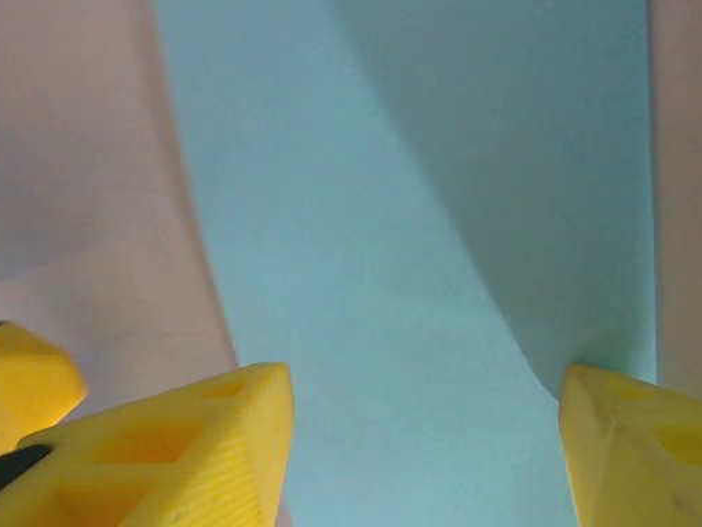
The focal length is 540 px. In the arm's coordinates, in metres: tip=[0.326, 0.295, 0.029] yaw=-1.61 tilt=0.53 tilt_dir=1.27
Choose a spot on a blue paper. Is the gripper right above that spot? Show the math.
Blue paper: at (405, 48)
Going straight down, the gripper lands at: (465, 346)
Error right in the image ≈ -0.012 m
Error up in the image ≈ 0.056 m
Image right, in the arm's axes = (cos(yaw), sin(yaw)) = (cos(-1.61), sin(-1.61)) = (-0.039, -0.999)
Image up, in the arm's axes = (-sin(yaw), cos(yaw)) = (0.999, -0.039)
Move = error right × image right + error up × image up = -0.012 × (-0.039, -0.999) + 0.056 × (0.999, -0.039) = (0.056, 0.010) m
Target = tip + move = (0.326, 0.295) + (0.056, 0.010) = (0.382, 0.305) m
Distance to move = √(0.056² + 0.010²) = 0.057 m
Lined up (within 0.02 m)? 0.057 ≥ 0.02, so no
